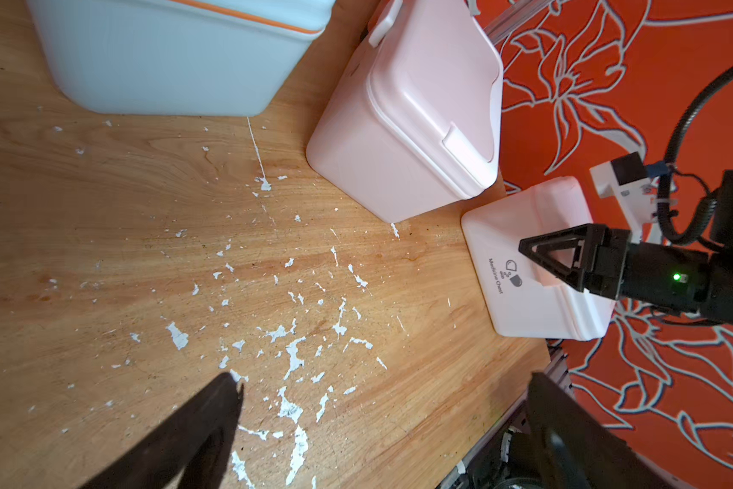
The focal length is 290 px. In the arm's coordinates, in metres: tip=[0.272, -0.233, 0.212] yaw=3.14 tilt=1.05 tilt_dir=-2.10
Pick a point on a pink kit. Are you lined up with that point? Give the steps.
Pink kit: pixel (394, 122)
Spot straight below the gripper: (224, 362)
Offset right in the image ≈ 0.062 m
Offset up in the image ≈ 0.170 m
Image right, in the arm's axes = (cos(yaw), sin(yaw)) = (cos(3.14), sin(3.14)) = (-1.000, 0.002)
Image up, in the arm's axes = (-sin(yaw), cos(yaw)) = (-0.002, -1.000)
Move = offset right · image right + offset up · image up = 0.062 · (-1.000, 0.002) + 0.170 · (-0.002, -1.000) = (-0.062, -0.170) m
Goal = tip + move = (0.272, -0.233) + (-0.062, -0.170) = (0.210, -0.403) m
Distance to move = √((-0.062)² + (-0.170)²) = 0.181 m
Lined up (within 0.02 m)? 0.181 ≥ 0.02, so no
